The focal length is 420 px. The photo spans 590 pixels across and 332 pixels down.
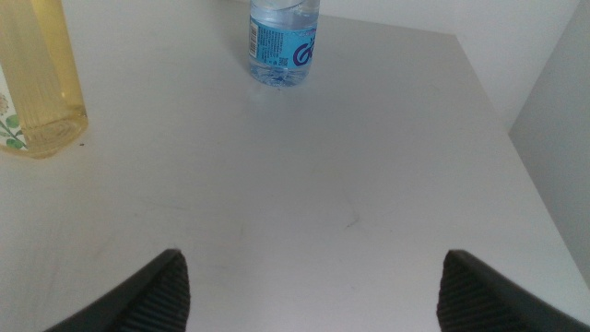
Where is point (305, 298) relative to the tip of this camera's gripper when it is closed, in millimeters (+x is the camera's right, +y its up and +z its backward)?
(2, -44, -125)

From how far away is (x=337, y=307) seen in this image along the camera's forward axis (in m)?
0.24

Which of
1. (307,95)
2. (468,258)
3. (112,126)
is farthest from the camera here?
(307,95)

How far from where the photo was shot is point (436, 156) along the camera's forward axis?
1.231 feet

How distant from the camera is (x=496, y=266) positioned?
0.28 metres

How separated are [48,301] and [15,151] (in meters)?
0.13

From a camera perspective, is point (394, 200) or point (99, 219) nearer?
point (99, 219)

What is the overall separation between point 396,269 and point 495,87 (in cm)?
49.6

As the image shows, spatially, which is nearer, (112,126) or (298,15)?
(112,126)

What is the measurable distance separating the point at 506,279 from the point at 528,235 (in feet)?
0.82

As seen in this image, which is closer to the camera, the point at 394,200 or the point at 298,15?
the point at 394,200

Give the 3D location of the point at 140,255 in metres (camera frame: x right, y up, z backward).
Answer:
(-0.090, -0.053, -0.253)

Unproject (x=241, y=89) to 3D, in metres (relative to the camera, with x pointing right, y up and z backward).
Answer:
(-0.048, 0.080, -0.424)

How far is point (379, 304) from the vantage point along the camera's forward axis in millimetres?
247

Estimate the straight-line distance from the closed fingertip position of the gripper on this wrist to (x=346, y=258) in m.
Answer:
0.16

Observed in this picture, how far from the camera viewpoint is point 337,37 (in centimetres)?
55.7

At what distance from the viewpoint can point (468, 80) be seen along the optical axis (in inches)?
19.86

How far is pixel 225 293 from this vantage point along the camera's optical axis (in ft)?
0.79

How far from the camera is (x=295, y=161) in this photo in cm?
34.2

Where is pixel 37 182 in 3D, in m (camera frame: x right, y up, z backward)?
(-0.175, -0.010, -0.291)

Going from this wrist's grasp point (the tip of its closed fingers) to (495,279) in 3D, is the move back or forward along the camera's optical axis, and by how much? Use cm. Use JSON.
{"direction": "back", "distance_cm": 2.4}

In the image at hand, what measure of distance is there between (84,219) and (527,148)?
63.0 cm

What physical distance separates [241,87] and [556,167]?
17.42 inches

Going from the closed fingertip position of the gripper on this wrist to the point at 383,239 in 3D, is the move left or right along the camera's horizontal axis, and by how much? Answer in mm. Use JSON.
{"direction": "right", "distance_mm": 58}

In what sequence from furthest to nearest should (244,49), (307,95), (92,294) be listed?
(244,49)
(307,95)
(92,294)

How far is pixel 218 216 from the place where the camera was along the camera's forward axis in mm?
286

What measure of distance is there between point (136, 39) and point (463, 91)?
0.38m
